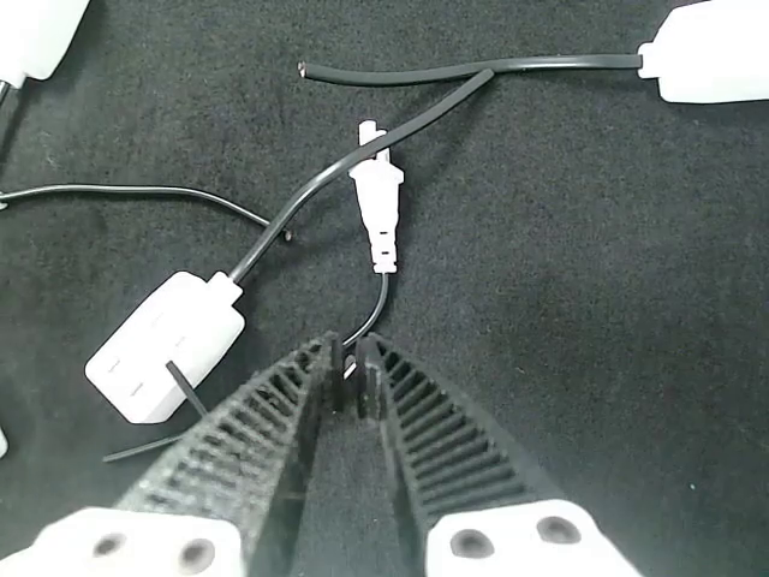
> how wide would u say the white plug seen at <188, 323> is
No need to be exact.
3cm
> How long is the white plug seen at <188, 323> in reality? No need to be exact.
5cm
> What is the depth value of the white plug seen at <188, 323>? No need to be exact.
18cm
